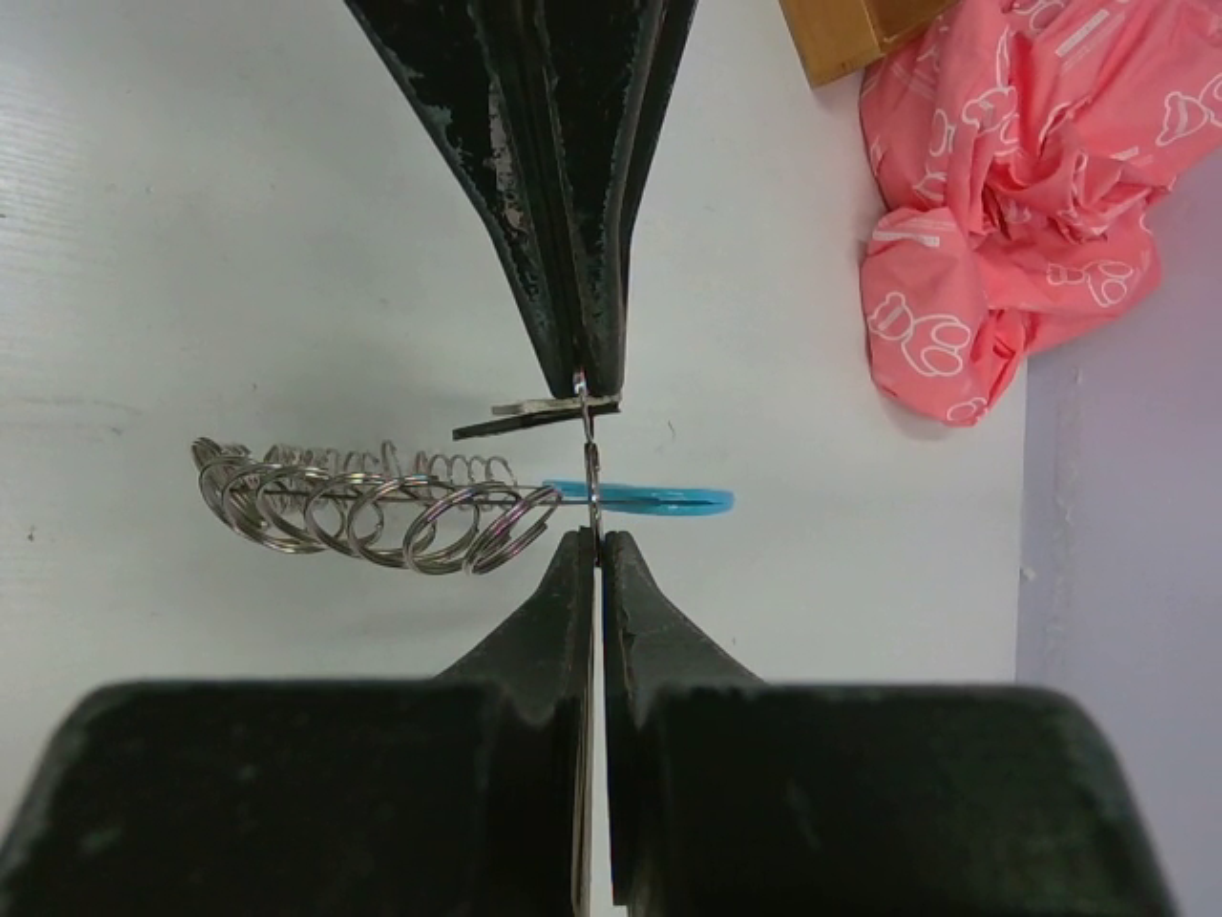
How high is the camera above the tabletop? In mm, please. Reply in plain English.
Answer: It's 291 mm up.
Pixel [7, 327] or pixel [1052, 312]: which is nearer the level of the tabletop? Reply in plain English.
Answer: Pixel [7, 327] is lower.
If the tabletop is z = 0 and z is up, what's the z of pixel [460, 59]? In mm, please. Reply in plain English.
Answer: Its height is 211 mm.
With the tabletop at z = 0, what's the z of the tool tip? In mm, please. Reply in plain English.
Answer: I'd estimate 170 mm.
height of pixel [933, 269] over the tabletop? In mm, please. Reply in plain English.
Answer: Its height is 50 mm.
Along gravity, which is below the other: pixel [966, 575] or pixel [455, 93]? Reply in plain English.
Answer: Pixel [966, 575] is lower.
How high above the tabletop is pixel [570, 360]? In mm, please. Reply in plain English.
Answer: Its height is 186 mm.
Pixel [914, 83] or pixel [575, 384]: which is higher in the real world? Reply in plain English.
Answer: Pixel [575, 384] is higher.
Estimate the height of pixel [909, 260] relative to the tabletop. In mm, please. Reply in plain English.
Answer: Its height is 38 mm.
